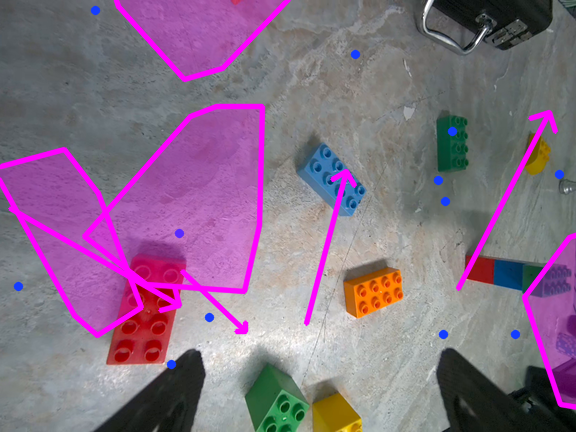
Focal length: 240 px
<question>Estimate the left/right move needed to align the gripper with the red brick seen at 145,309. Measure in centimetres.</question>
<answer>11.4 cm left</answer>
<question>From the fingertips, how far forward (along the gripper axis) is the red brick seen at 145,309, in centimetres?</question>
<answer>5.5 cm</answer>
